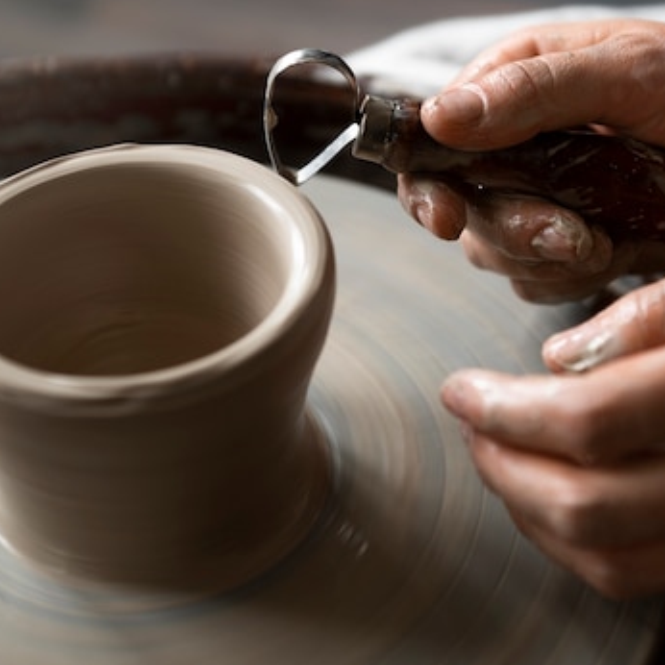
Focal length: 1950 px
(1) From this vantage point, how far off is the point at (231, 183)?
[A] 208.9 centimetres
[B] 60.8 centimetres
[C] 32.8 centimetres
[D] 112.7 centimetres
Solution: [B]
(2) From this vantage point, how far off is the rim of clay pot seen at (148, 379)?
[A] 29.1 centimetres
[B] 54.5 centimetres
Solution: [B]
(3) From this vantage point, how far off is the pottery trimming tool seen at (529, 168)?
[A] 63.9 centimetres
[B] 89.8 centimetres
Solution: [A]
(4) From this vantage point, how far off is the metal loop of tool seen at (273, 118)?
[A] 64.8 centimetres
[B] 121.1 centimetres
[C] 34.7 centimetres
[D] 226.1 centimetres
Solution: [A]
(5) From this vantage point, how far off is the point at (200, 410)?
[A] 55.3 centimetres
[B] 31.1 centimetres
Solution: [A]
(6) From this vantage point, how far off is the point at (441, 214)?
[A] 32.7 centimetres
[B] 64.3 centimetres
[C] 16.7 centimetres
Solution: [B]
